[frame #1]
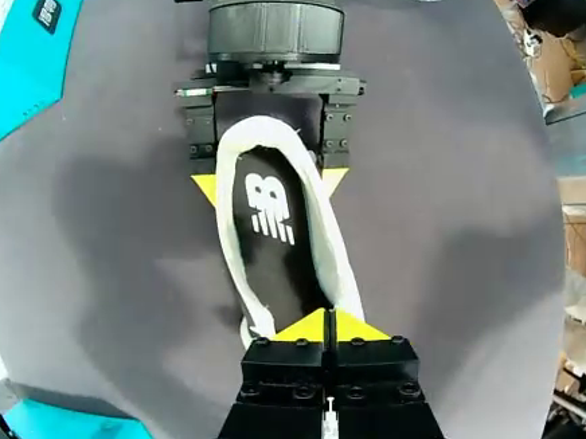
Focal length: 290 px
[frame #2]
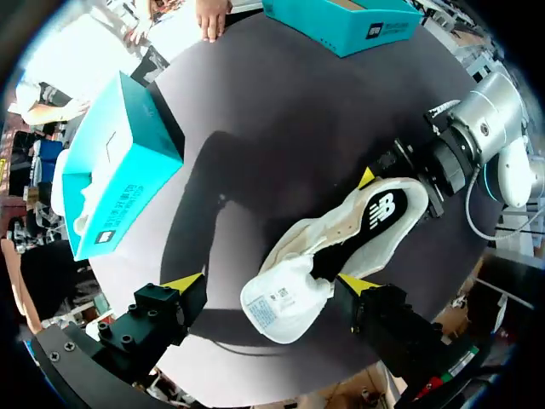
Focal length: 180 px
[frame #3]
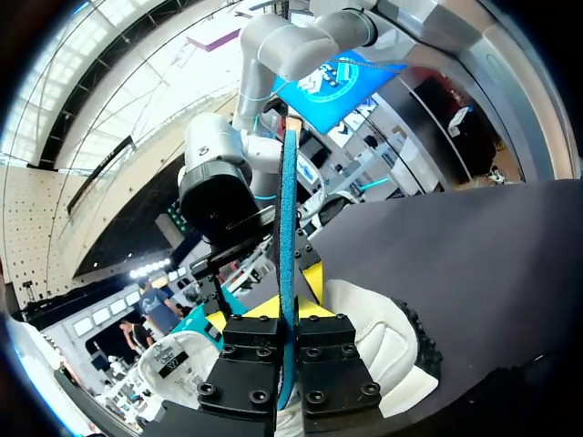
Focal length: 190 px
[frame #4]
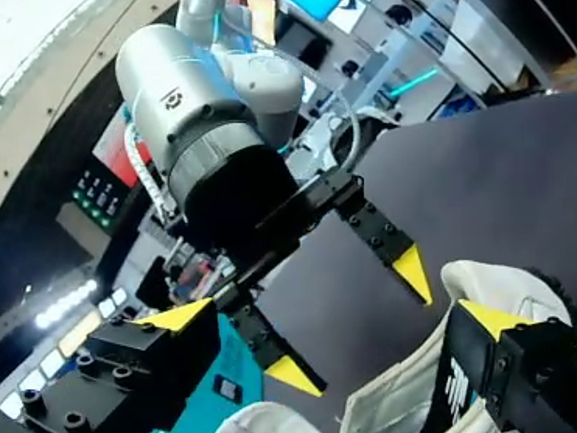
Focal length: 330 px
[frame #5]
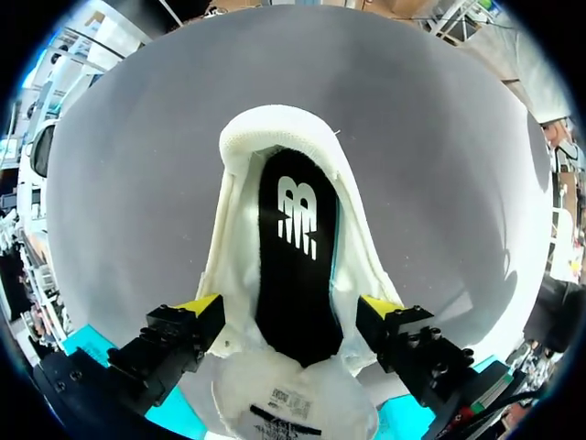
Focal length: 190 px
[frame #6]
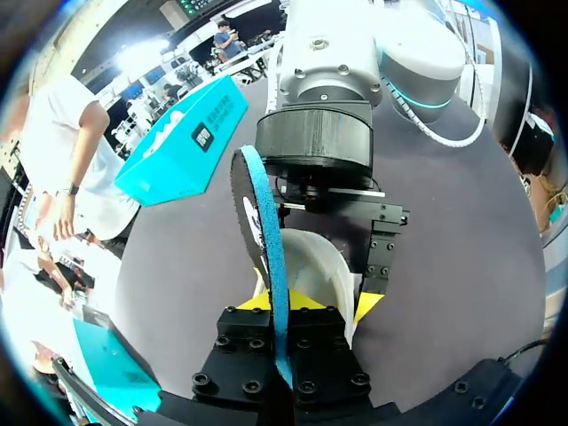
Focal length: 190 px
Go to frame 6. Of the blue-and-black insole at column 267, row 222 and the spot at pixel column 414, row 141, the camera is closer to the blue-and-black insole at column 267, row 222.
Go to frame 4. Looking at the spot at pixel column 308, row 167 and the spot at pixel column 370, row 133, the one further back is the spot at pixel column 308, row 167.
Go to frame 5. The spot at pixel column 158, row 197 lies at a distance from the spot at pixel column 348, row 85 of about 24.5 cm.
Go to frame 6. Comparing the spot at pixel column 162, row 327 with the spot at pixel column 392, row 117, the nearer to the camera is the spot at pixel column 162, row 327.
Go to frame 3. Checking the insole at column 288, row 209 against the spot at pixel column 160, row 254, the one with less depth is the insole at column 288, row 209.
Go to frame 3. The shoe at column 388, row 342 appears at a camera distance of 8.9 cm.
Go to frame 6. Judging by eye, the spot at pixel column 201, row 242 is 29.9 cm from the camera.
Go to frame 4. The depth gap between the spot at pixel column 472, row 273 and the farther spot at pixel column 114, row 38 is 422.0 cm.
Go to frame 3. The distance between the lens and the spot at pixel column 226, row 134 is 26.0 cm.
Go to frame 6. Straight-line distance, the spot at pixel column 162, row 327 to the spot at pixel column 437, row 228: 44.4 cm.
